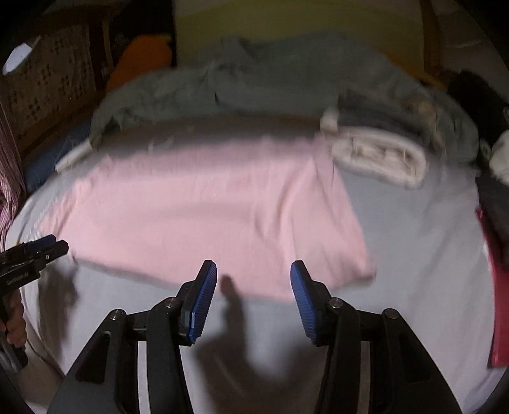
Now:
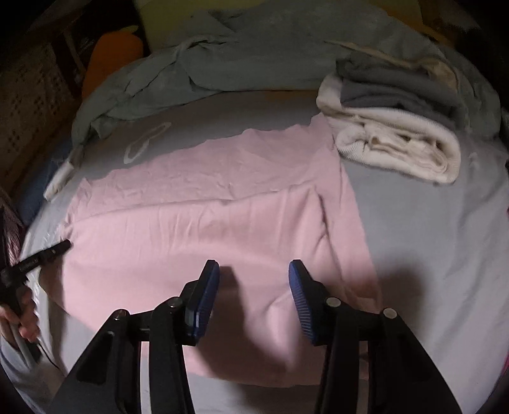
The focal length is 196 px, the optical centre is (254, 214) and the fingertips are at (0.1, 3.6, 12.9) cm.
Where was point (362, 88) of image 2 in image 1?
[353, 113]
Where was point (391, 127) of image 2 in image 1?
[372, 140]
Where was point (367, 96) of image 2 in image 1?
[356, 118]
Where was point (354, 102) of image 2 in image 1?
[347, 122]
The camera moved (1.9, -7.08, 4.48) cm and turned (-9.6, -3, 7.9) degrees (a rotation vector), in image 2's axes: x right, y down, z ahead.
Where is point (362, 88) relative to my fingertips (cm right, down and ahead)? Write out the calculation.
Same point in image 1: (353, 113)
Lens distortion: too large to triangulate
Estimated depth ≈ 14.5 cm
Right of the camera ≈ 11.0 cm
Down from the camera ≈ -12.8 cm
Offset = (right, down, depth) - fingertips = (11.0, -12.8, 14.5) - (0.1, 3.6, 12.9) = (10.9, -16.4, 1.6) cm
Between the fingers? no
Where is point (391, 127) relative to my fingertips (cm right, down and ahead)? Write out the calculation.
Same point in image 1: (372, 140)
Lens distortion: too large to triangulate
Estimated depth ≈ 14.6 cm
Right of the camera ≈ 13.8 cm
Down from the camera ≈ -8.8 cm
Offset = (right, down, depth) - fingertips = (13.8, -8.8, 14.6) - (0.1, 3.6, 12.9) = (13.7, -12.4, 1.7) cm
Between the fingers? no
